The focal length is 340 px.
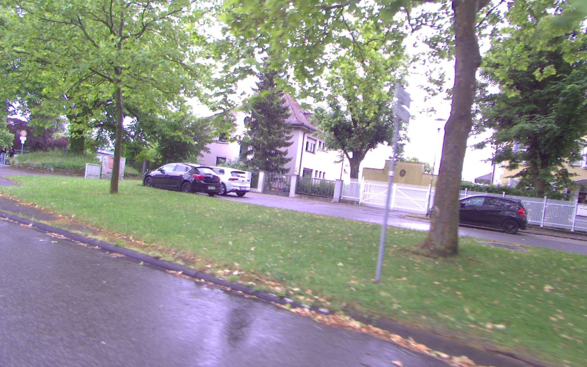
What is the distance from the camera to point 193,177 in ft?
52.1

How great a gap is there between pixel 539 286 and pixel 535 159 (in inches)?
664

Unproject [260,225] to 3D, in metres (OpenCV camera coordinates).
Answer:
(-0.84, 1.06, 8.94)

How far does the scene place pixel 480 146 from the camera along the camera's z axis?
2051 centimetres

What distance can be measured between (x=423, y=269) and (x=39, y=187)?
14674 millimetres

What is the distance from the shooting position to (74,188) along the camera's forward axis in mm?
13753

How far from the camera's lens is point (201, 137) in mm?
33614

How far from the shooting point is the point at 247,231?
8.32 metres

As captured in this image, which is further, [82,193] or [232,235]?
[82,193]

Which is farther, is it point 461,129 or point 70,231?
point 70,231

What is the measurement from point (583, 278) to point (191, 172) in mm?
14187

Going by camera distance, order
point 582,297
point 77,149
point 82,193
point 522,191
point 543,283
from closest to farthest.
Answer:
point 582,297
point 543,283
point 82,193
point 522,191
point 77,149

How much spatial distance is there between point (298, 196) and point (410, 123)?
19518mm

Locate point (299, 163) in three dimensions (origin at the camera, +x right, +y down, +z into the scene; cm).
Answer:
(57, -184, 3311)

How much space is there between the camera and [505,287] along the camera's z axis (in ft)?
17.8

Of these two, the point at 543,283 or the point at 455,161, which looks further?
the point at 455,161

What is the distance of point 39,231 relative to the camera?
297 inches

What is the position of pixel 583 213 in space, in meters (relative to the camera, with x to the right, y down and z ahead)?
(14.84, 1.49, 16.77)

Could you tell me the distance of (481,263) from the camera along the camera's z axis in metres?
6.44

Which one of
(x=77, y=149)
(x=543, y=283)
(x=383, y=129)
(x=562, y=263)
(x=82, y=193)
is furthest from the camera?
(x=77, y=149)

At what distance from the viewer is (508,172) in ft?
86.6

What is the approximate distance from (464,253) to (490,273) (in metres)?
0.76

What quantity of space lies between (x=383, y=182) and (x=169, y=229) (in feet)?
71.0
